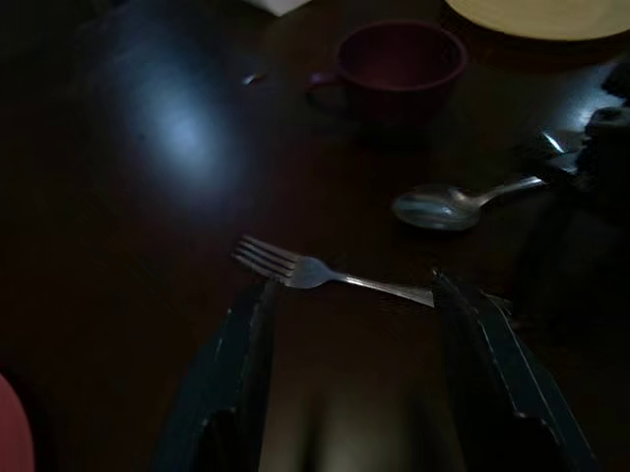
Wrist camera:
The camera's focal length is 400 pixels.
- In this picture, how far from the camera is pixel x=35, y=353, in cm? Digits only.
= 22.9
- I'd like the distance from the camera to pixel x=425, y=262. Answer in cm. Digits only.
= 24.2
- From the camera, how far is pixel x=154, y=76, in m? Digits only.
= 0.406
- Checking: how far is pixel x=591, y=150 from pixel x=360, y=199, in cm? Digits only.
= 14.3
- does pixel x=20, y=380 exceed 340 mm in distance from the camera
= no
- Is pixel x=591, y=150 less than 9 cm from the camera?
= no
